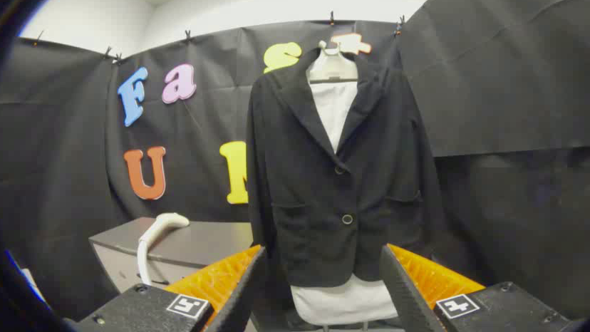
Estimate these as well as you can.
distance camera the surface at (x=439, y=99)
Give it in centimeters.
71.6 cm.
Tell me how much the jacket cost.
I can't tell the jacket's price from this photo.
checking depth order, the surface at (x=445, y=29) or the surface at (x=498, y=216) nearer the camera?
The surface at (x=498, y=216).
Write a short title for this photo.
Dark blazer between gripper jaws
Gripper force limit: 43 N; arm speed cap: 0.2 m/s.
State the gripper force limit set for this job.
The gripper force limit is 43 N.
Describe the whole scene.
A dark buttoned jacket hangs over a white garment or form in front of black fabric backdrops, with colourful letters fixed behind it. A grey piece of furniture with a curved white object on top stands to the left. Two black and orange gripper jaws reach in from the bottom of the view.
